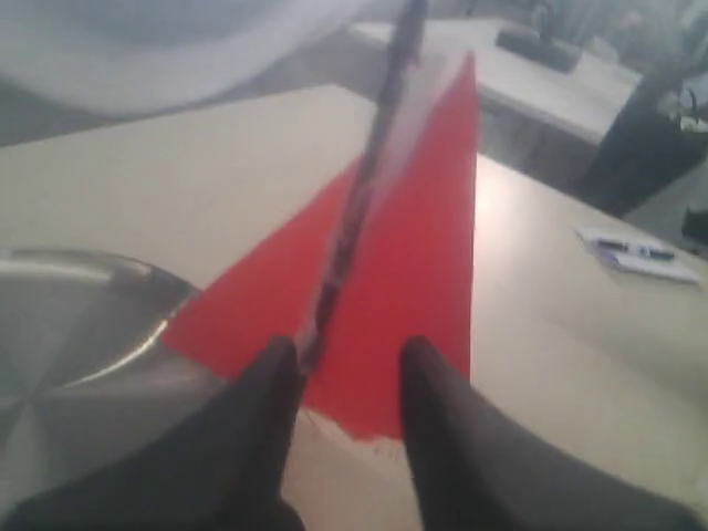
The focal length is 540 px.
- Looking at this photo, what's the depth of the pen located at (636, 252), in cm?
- Roughly 77.8 centimeters.
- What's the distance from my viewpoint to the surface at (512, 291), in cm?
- It's about 60.5 centimeters away.
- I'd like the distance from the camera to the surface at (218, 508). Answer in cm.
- About 5.5 centimeters from the camera.
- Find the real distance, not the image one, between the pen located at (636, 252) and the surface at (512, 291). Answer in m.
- They're about 0.286 meters apart.
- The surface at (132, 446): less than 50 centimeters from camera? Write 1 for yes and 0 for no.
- 1
